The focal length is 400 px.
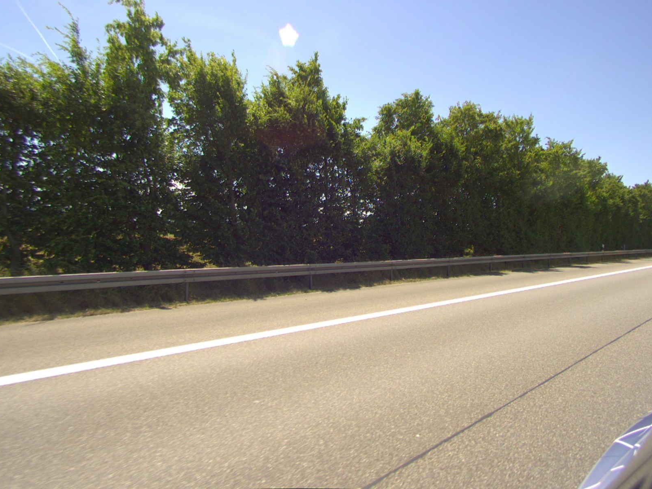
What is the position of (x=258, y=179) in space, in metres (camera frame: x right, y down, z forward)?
(-2.42, -2.25, 14.29)

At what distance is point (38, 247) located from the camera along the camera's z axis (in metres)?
9.89

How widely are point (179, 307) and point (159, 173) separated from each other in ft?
15.8

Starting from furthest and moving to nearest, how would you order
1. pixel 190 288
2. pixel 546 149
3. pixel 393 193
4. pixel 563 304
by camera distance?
pixel 546 149 > pixel 393 193 > pixel 190 288 > pixel 563 304

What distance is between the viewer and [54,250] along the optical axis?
10636 millimetres

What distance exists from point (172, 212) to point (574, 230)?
35.3 meters

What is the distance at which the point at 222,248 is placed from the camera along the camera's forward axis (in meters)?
13.3

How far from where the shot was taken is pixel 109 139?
1072 cm

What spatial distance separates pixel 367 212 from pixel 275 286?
604cm

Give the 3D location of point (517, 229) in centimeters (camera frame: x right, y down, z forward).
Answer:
(1330, -99, 2897)

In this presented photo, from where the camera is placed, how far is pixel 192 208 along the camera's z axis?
12.6 metres

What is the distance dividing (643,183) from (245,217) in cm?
6437

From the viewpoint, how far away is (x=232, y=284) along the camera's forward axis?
13005mm

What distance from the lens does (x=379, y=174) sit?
18.7m

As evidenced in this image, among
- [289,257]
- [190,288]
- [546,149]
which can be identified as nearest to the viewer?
[190,288]

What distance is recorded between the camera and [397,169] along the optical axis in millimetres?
19426

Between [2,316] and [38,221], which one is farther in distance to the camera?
[38,221]

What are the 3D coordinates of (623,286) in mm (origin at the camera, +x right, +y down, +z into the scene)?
(9564, 1294, 13606)

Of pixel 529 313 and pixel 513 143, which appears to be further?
pixel 513 143

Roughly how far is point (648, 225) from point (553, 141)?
1318 inches

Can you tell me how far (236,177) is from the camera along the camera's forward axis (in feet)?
44.7

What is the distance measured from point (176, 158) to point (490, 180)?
18.8m

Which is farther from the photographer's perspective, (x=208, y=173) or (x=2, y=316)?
(x=208, y=173)
